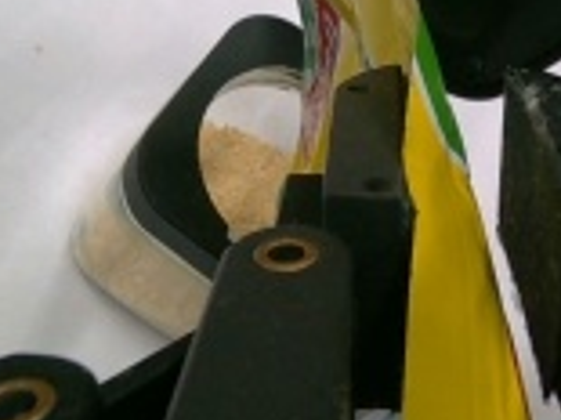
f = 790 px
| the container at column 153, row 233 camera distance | 8.2in |
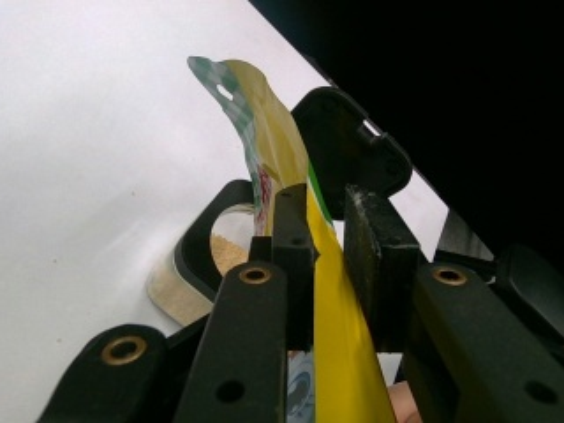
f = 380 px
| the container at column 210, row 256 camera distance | 8.1in |
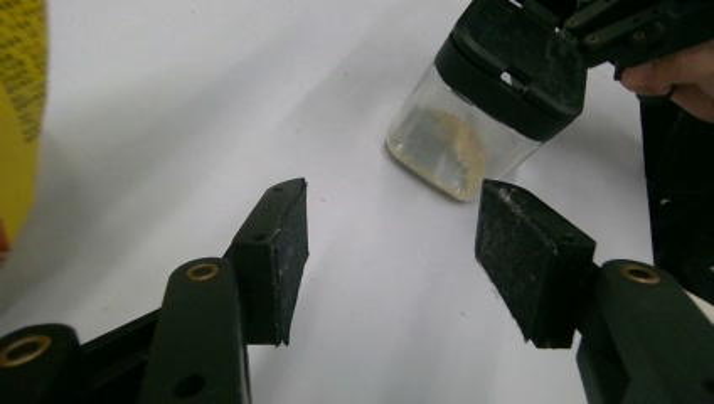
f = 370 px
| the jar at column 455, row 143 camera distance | 8.0in |
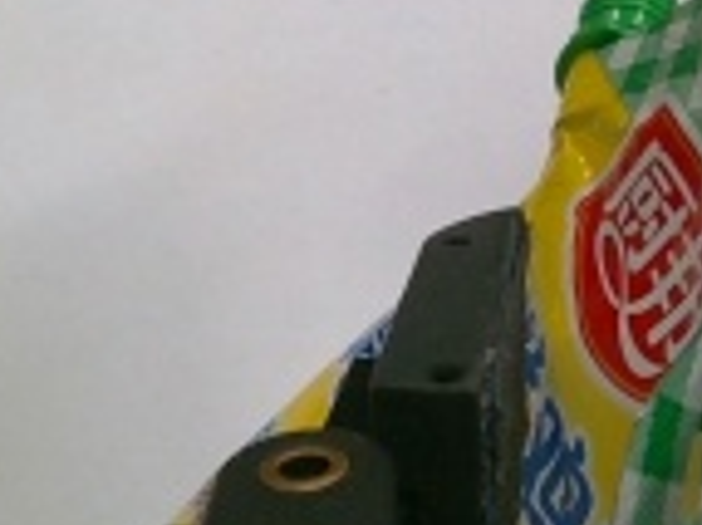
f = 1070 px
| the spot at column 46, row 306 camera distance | 11.9in |
